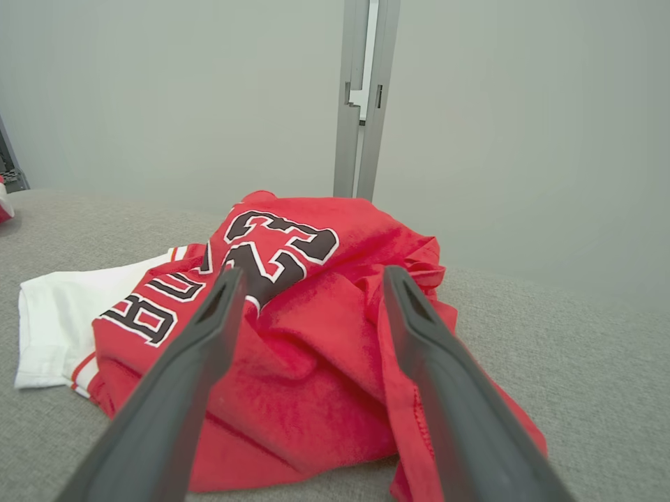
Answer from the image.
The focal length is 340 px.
Along the camera's viewing axis, pixel [357, 190] is 0.643 meters out.
Comparing pixel [218, 355] with pixel [79, 131], the nearer to the camera is pixel [218, 355].
In this image, the depth of pixel [102, 401] is roughly 0.172 meters.
The image puts pixel [477, 188] at a depth of 0.581 meters.
Comparing how far pixel [167, 45] and pixel [154, 245] are from the camera, the nearer is pixel [154, 245].
A string stretched from pixel [154, 245] to pixel [79, 131] would measure 0.686 meters.
